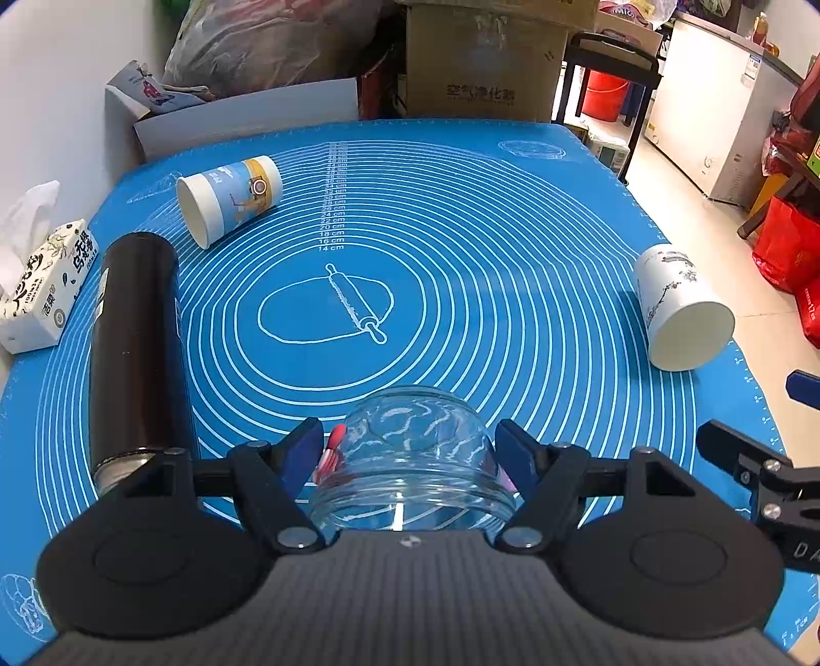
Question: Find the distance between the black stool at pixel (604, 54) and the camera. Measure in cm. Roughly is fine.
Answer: Depth: 46 cm.

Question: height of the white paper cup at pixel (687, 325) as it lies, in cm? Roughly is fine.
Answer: It stands 7 cm high.

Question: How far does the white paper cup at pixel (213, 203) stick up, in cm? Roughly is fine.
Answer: It's 7 cm tall.

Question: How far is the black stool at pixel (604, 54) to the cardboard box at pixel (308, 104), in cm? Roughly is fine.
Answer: Straight line: 50 cm.

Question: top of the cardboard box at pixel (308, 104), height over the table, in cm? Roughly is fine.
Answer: It reaches 6 cm.

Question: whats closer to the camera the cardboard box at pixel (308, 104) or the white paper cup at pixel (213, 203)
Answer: The white paper cup, it seems.

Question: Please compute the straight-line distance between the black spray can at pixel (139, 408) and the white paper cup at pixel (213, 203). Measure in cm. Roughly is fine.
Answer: 19 cm or so.

